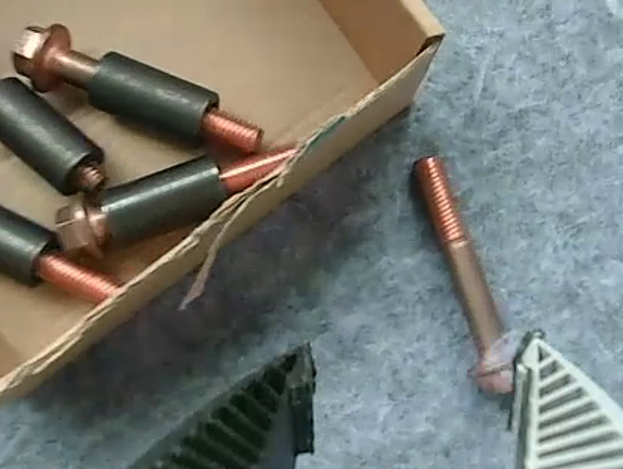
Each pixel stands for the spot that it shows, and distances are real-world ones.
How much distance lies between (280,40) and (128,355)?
0.360 ft

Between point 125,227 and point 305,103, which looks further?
point 305,103

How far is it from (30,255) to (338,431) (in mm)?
103

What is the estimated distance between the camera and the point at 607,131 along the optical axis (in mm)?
214

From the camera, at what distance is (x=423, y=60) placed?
0.564 ft

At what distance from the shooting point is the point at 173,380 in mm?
206

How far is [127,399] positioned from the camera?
0.675 feet

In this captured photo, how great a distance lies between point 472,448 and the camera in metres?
0.20

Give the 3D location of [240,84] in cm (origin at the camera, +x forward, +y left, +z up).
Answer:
(21.8, 2.3, 4.8)

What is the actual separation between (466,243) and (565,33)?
0.08 metres

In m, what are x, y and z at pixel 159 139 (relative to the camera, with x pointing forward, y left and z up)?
(0.215, 0.047, 0.030)

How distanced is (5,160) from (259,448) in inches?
5.99

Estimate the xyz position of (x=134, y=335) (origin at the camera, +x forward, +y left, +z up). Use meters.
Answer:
(0.208, 0.054, -0.031)

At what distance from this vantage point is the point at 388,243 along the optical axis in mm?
211

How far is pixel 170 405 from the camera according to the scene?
205mm

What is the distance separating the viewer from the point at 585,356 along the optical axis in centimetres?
20.5

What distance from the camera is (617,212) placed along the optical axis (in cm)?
21.1

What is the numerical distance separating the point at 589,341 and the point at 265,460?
0.461 feet

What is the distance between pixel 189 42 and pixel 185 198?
0.06m
